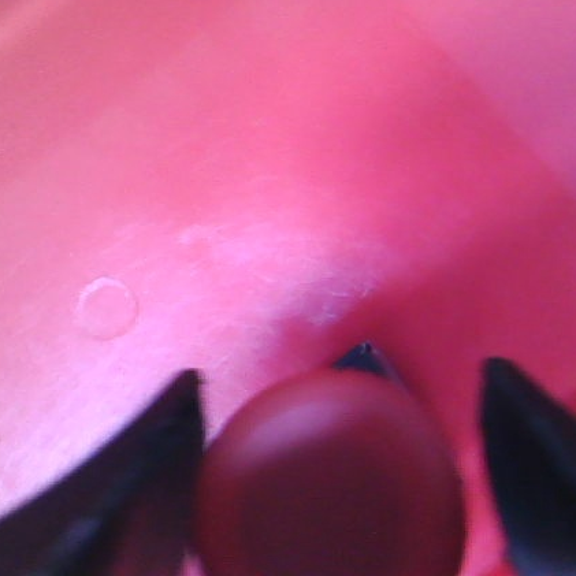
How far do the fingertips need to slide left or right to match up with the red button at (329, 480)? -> left 4 mm
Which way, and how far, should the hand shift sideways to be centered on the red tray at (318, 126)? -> left 9 mm
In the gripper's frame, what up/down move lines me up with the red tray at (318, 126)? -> up 35 mm
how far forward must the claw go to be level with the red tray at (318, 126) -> about 76 mm
